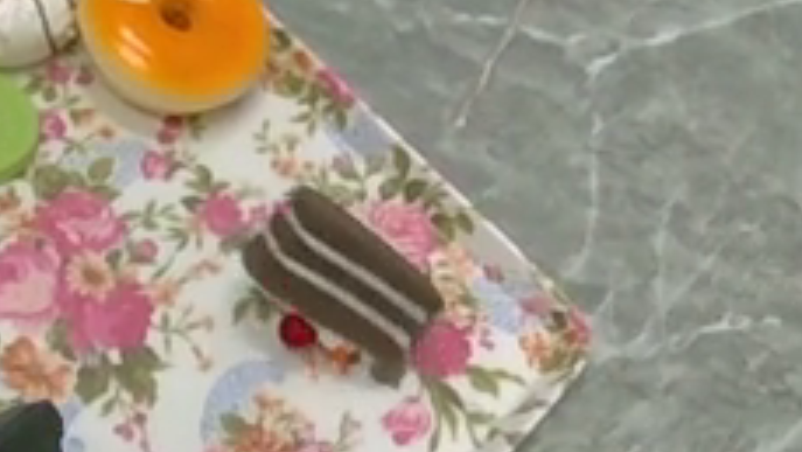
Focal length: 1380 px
[request] If the gripper is at the image centre, which way, left or right, must it move in the image to reach the orange doughnut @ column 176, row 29?
[reply] left
[request] To find the orange doughnut in a copy of this photo flipped top-to-bottom, should you look on the right or left?
[reply] left
